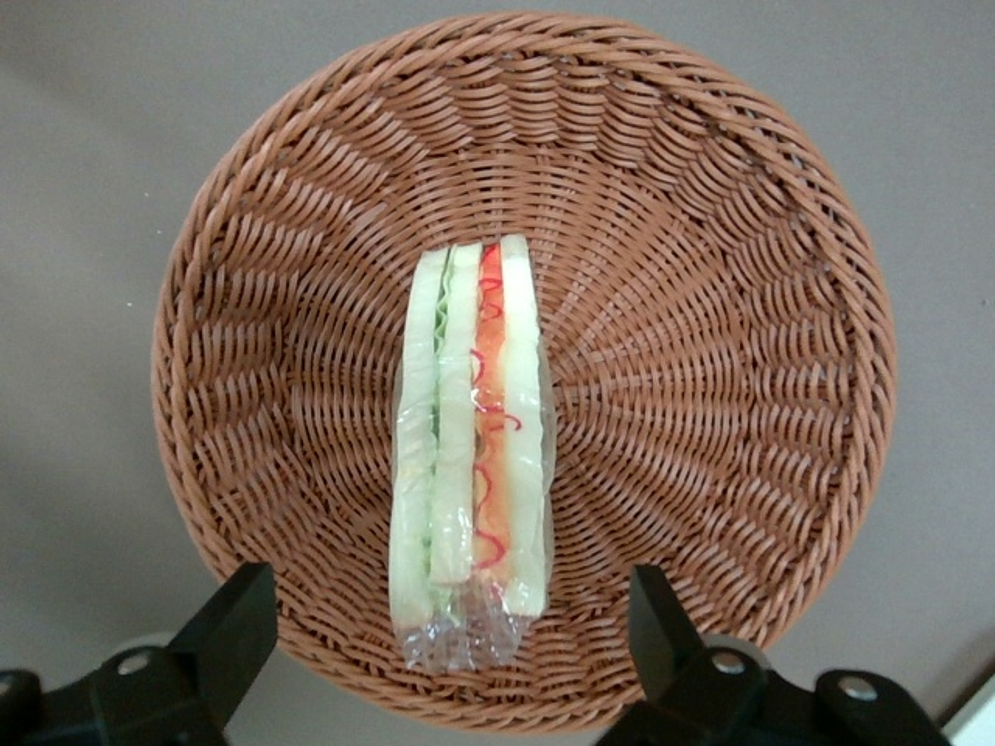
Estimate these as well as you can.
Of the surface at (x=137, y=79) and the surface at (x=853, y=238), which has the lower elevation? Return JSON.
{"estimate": "surface at (x=137, y=79)"}

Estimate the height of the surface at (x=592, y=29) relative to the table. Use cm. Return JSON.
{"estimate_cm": 5.4}

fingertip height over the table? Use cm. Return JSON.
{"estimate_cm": 13.5}

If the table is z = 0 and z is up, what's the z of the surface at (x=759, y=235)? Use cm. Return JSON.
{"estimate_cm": 3.3}

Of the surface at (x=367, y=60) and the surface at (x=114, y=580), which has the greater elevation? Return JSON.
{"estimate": "surface at (x=367, y=60)"}

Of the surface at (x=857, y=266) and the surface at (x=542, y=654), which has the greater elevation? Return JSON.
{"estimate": "surface at (x=857, y=266)"}

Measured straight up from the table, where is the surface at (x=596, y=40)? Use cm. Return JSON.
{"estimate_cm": 5.4}

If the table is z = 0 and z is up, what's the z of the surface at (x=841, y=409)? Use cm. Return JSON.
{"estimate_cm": 5.1}

